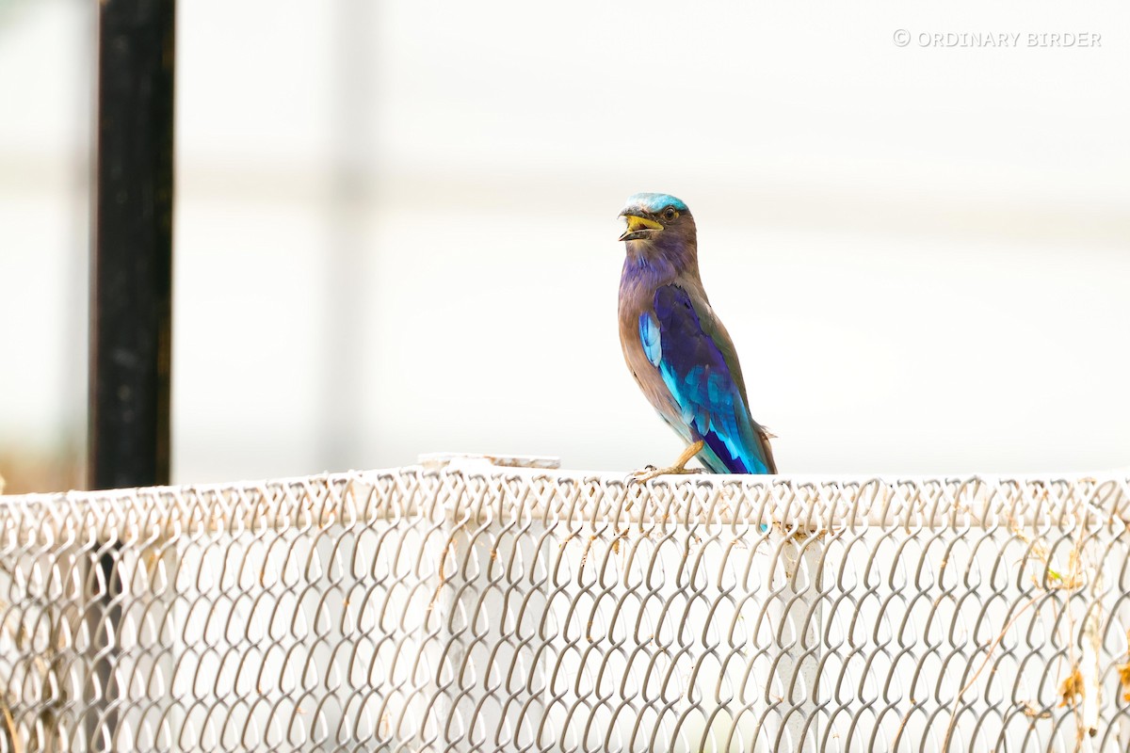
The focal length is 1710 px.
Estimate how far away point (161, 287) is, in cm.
150.1
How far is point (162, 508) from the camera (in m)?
0.996
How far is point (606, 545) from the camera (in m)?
0.931
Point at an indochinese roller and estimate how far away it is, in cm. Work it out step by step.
Location: (683, 343)
Edge pixels: (635, 196), (725, 471)
Apparent size = sqrt((725 - 635)**2 + (471 - 196)**2) = 289 px
Real size ~ 23.0 cm
Depth = focal length * real size / apparent size = 1710 * 23.0 / 289 = 136.1 cm
